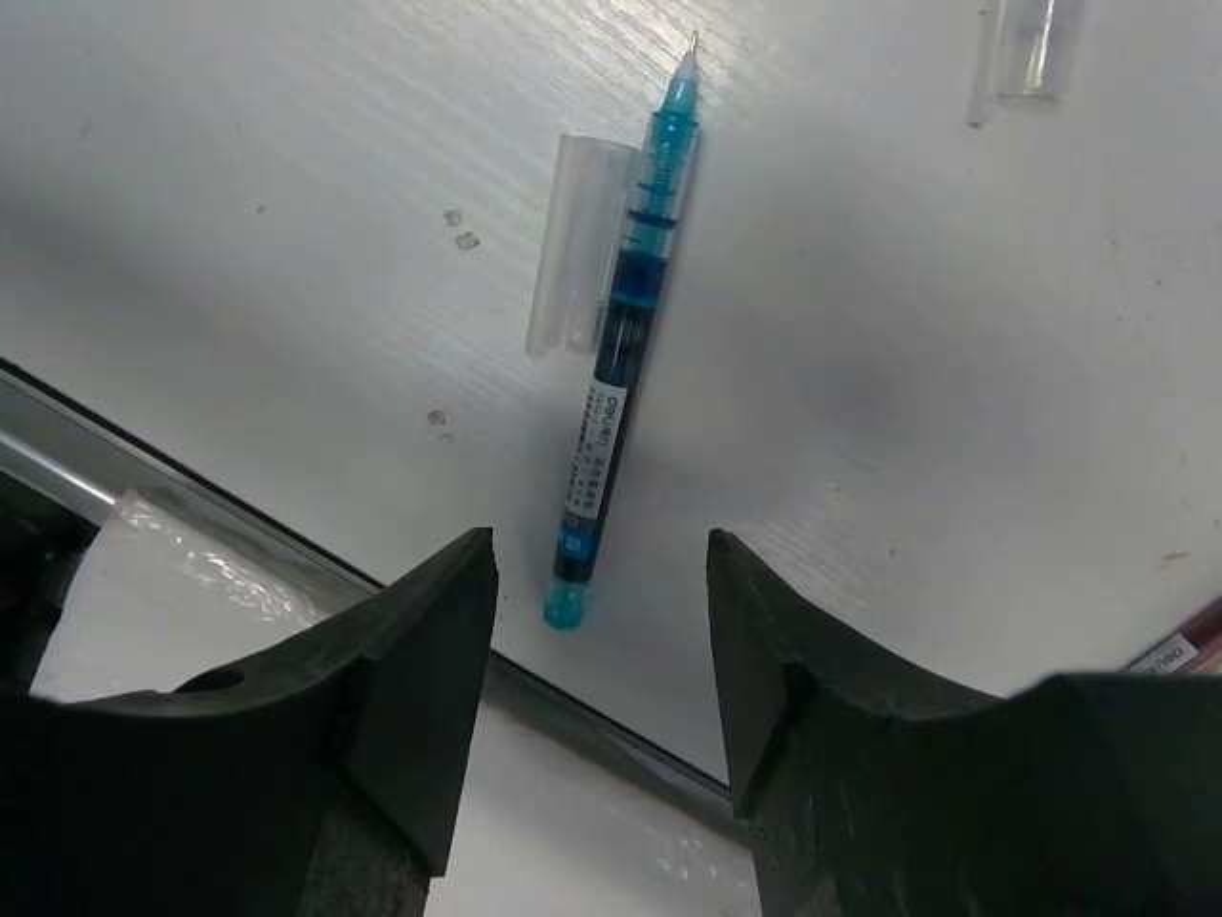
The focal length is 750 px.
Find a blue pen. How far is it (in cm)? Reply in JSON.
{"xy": [663, 161], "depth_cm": 13.6}
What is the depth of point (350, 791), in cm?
7.5
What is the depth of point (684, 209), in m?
0.14
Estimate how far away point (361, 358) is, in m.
0.16
